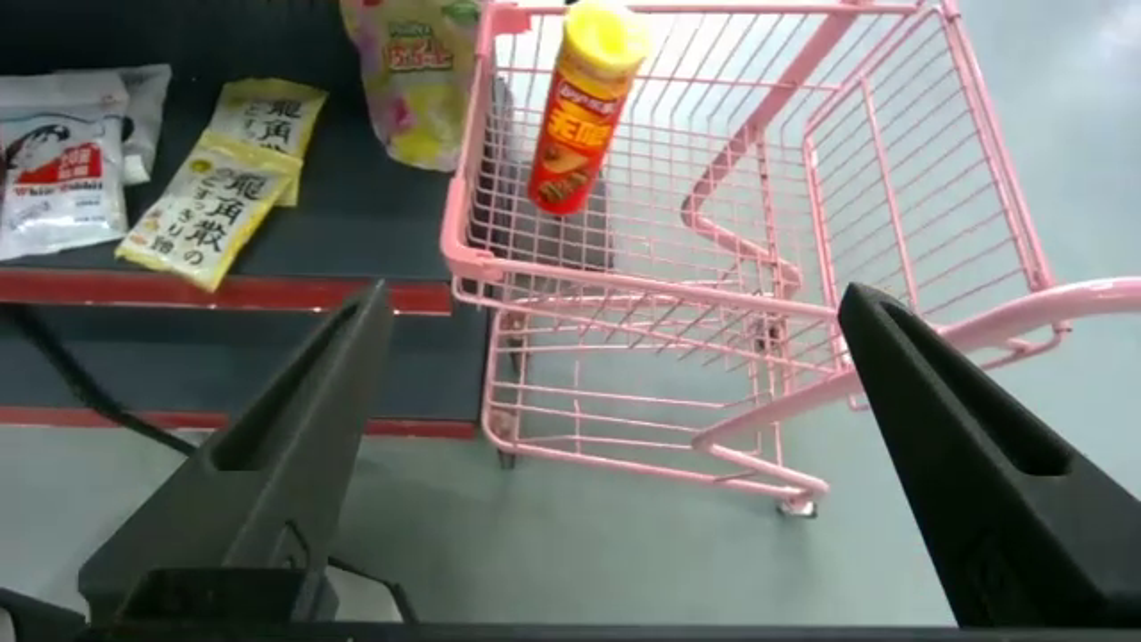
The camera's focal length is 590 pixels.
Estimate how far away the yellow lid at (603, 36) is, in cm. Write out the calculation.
Actual size ≈ 6.4 cm
Endpoints: (566, 36), (648, 36)
Size in the image = 648 − 566 = 82 px
Distance from the camera = focal length × actual size / size in the image = 590 × 6.4 / 82 = 46.0 cm
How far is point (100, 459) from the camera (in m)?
1.051
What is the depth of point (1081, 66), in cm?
177.8
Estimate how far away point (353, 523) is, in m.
1.074
